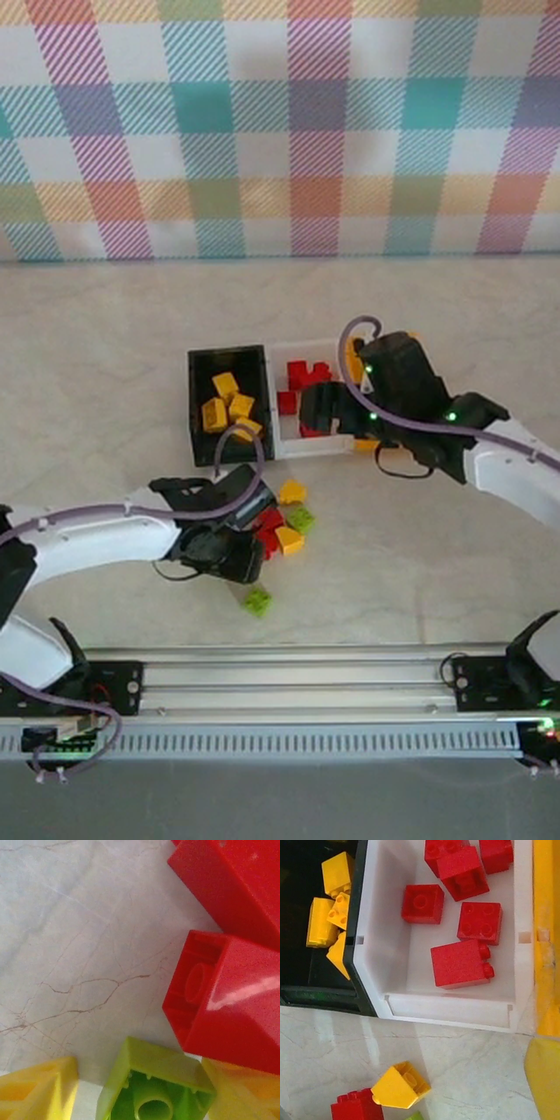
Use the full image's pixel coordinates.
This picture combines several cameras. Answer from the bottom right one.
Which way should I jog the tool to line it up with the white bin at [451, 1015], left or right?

Right, judging by the image.

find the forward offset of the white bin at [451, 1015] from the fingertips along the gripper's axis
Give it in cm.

Approximately 10.5 cm.

